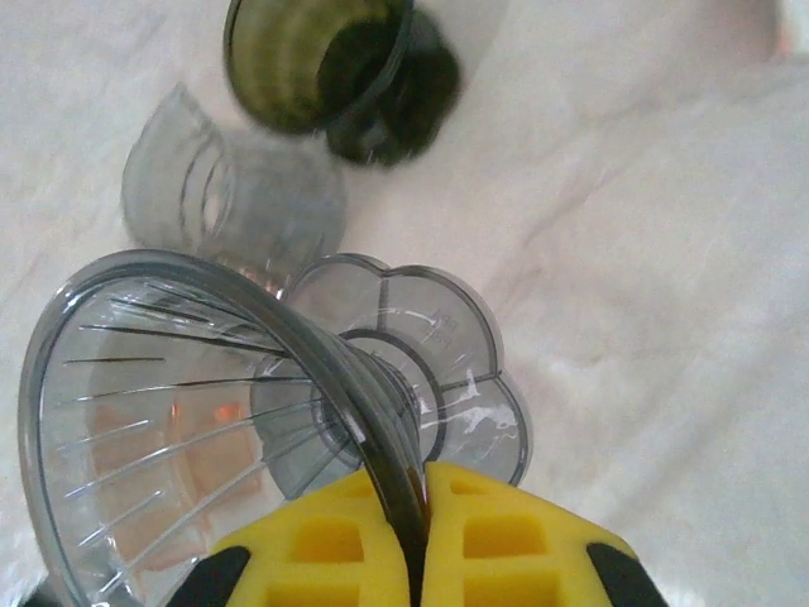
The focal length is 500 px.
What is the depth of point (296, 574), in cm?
5.8
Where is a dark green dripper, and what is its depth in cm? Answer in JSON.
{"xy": [363, 72], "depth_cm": 28.4}
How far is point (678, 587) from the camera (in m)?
0.238
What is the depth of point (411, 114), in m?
0.283
